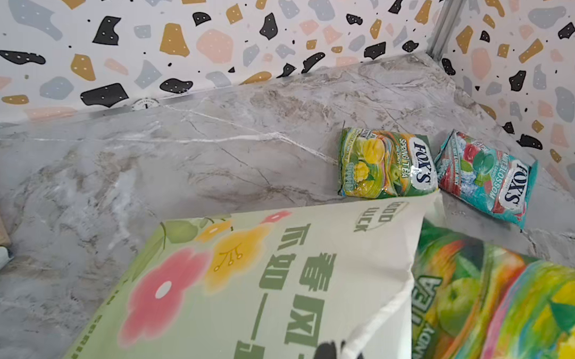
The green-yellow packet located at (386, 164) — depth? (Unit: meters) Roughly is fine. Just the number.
0.49
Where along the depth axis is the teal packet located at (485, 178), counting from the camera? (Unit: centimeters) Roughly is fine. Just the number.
49
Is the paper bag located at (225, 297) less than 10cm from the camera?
No
